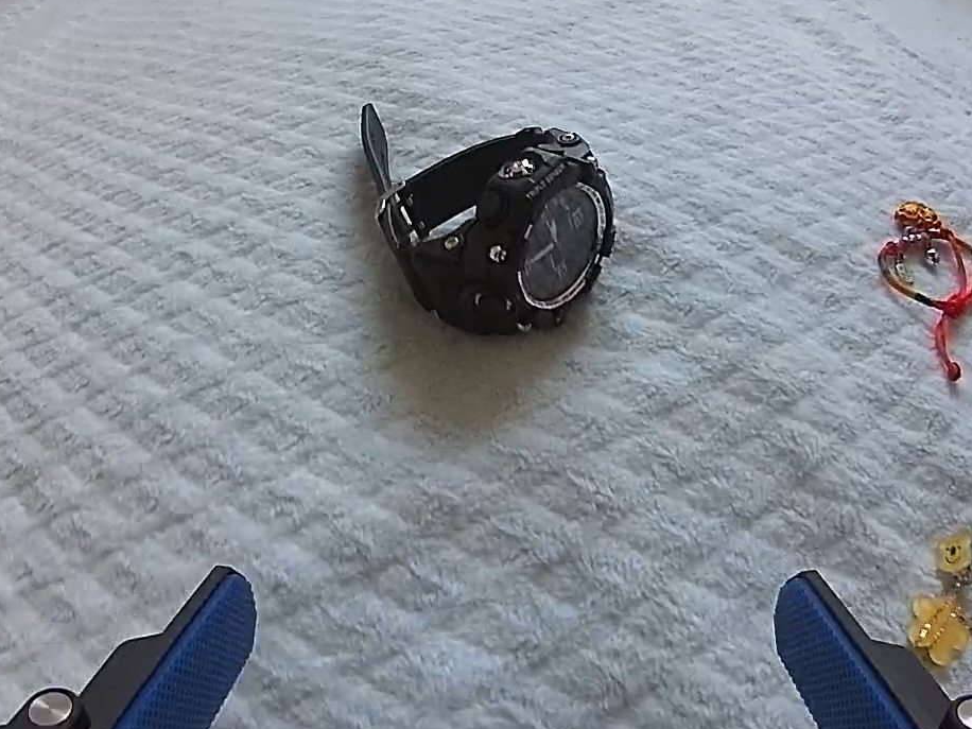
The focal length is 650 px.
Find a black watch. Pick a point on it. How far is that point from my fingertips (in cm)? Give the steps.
Where the fingertips would meet: pixel (515, 560), depth ≈ 13.1 cm
Black watch: pixel (513, 267), depth ≈ 17.3 cm
Ahead = object depth − fingertip depth = 17.3 − 13.1 = 4.2 cm
Right of the fingertips ≈ -0.1 cm
Down from the fingertips ≈ -6.8 cm
Total distance = √(ahead² + right² + down²) = √(4.2² + (-0.1)² + (-6.8)²) = 8.0 cm
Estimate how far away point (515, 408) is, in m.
0.176
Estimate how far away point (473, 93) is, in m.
0.281
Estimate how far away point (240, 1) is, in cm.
37.3
